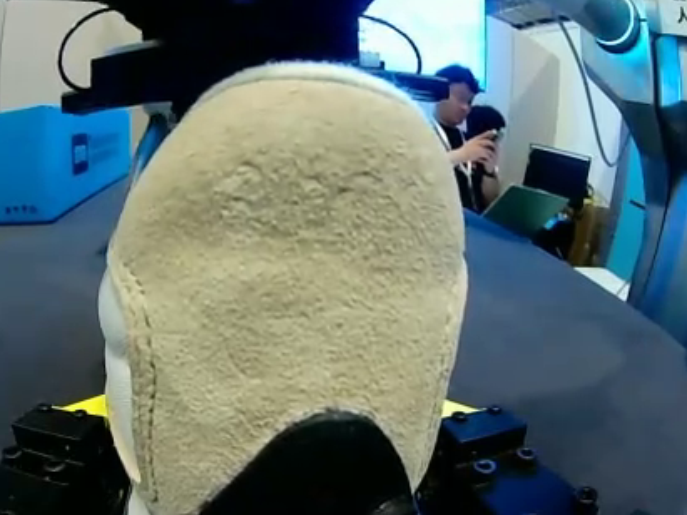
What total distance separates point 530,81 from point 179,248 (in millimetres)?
3080

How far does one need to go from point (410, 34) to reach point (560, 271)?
1750mm

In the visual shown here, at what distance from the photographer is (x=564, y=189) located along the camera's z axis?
6.971 ft

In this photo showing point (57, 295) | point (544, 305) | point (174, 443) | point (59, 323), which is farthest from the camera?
point (544, 305)

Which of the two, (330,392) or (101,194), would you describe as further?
(101,194)

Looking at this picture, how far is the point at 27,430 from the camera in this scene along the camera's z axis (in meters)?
0.047

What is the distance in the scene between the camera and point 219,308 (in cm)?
5.2

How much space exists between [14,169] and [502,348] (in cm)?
50.3

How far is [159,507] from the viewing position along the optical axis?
0.047 meters

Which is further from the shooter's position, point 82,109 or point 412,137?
point 82,109

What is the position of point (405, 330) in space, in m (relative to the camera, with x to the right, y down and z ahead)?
(0.011, 0.012, 0.060)

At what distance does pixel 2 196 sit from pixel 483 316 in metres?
0.514

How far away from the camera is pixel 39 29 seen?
1.360 m

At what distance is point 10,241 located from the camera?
240mm

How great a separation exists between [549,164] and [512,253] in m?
2.337

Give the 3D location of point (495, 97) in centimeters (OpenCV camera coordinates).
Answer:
(115.4, -112.3, 221.6)

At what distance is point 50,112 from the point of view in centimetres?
27.0

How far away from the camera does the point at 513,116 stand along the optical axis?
7.689 feet

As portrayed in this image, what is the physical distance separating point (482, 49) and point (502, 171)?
45.62 inches

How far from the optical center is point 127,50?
0.243ft

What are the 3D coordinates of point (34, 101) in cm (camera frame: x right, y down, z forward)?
(-206.4, -112.0, 155.5)

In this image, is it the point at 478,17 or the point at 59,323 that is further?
the point at 478,17

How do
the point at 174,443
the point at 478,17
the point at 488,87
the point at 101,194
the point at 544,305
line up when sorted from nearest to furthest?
the point at 174,443 < the point at 544,305 < the point at 101,194 < the point at 478,17 < the point at 488,87
